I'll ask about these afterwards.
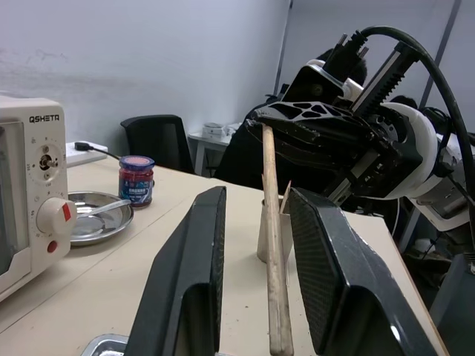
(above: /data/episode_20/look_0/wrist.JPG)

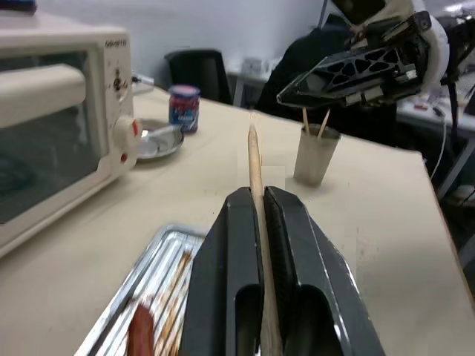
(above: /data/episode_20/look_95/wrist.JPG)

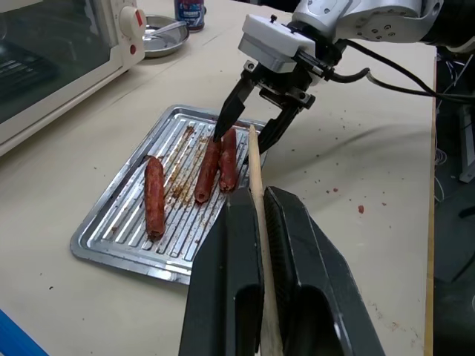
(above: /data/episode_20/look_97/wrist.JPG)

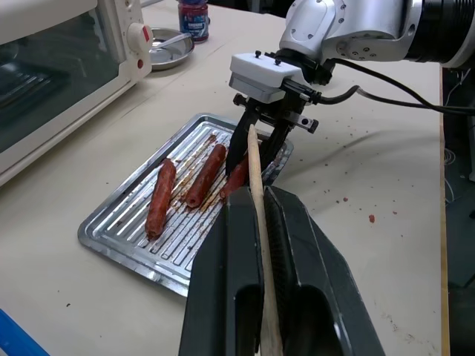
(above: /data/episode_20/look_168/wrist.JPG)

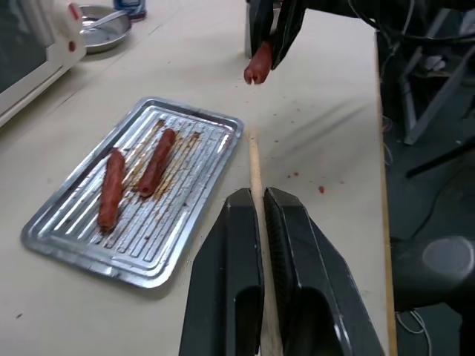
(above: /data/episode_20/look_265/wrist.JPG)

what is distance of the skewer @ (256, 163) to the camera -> Approximately 14.3 centimetres.
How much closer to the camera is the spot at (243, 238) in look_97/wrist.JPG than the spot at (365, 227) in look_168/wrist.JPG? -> 21.4 centimetres.
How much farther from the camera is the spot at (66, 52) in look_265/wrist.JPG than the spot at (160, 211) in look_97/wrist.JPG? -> 11.1 centimetres.
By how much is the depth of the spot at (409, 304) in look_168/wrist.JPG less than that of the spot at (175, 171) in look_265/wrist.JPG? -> 7.1 centimetres.
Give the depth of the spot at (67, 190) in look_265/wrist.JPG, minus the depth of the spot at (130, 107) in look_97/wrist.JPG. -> -10.7 centimetres.
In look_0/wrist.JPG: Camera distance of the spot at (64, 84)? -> Approximately 79.2 centimetres.
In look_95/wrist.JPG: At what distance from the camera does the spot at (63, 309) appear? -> Approximately 23.3 centimetres.
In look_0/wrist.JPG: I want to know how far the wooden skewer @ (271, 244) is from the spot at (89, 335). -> Approximately 25.7 centimetres.
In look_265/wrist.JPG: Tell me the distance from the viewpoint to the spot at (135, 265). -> Approximately 22.7 centimetres.
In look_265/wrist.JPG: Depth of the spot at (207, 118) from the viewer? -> Approximately 36.2 centimetres.
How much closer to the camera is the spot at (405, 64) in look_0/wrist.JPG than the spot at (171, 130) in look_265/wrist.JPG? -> 15.7 centimetres.
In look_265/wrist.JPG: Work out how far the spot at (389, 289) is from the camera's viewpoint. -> Approximately 24.6 centimetres.
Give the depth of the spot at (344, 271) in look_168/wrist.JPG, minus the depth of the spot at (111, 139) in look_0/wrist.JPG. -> -92.7 centimetres.
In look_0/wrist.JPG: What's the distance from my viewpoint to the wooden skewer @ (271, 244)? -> Approximately 9.1 centimetres.
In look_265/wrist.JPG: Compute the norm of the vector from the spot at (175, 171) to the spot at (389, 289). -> Approximately 22.6 centimetres.
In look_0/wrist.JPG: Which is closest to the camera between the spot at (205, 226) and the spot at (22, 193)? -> The spot at (205, 226).
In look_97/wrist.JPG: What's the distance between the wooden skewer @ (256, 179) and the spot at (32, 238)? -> Approximately 22.7 centimetres.
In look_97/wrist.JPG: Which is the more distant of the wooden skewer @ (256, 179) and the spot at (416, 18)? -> The spot at (416, 18).
